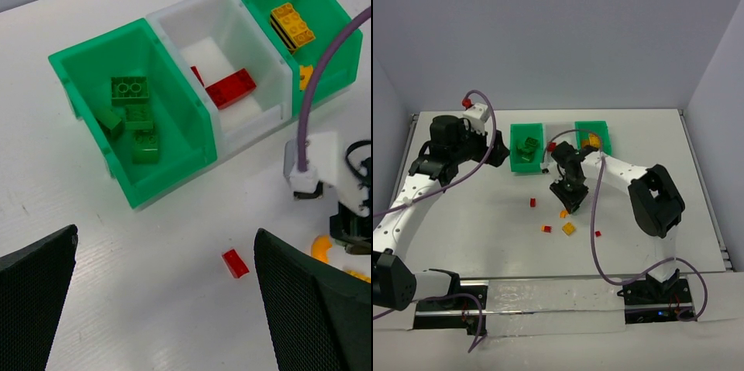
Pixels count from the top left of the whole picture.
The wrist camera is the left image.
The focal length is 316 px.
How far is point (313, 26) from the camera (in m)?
0.442
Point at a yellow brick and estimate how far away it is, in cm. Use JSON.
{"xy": [292, 22], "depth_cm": 41.9}
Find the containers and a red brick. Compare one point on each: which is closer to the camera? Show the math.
Containers: at (170, 177), depth ≈ 36.3 cm
Red brick: at (230, 87), depth ≈ 41.8 cm
Comparison: 36.3 < 41.8
Answer: containers
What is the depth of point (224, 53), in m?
0.451
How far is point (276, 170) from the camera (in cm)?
42.5
